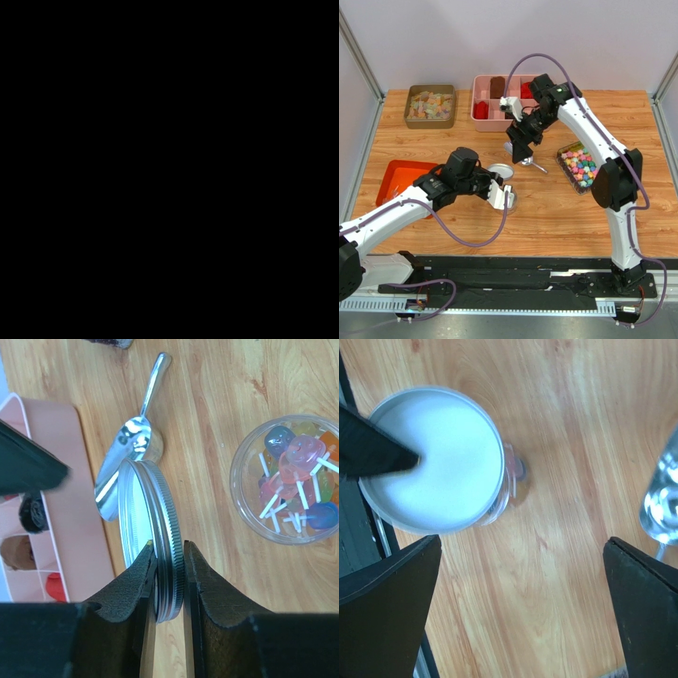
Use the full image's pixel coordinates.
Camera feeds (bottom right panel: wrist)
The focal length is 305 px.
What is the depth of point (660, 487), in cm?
22.7
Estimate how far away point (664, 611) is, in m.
0.084
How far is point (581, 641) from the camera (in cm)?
33.1
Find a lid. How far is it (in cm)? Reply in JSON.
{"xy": [435, 466], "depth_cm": 18.2}
